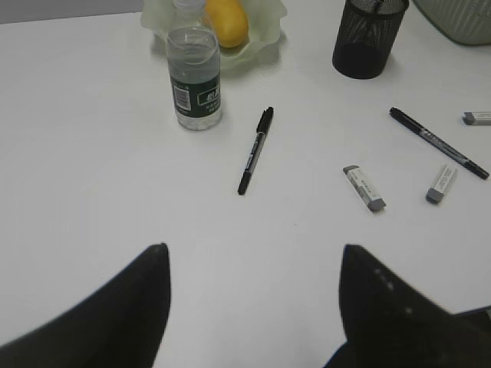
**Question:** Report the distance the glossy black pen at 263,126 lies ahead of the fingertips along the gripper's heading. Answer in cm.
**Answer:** 36.1 cm

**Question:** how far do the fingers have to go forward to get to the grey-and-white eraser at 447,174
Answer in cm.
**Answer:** 30.4 cm

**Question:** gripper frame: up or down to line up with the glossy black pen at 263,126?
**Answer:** down

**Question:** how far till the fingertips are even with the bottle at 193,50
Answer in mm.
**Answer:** 310 mm

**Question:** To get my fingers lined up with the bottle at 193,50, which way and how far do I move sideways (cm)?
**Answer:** left by 5.8 cm

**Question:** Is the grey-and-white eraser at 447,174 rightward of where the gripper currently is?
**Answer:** yes

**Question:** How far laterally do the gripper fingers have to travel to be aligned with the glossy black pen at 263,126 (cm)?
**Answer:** right by 1.8 cm

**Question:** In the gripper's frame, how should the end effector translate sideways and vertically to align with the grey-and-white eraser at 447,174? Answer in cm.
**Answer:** right by 22.5 cm, down by 8.6 cm

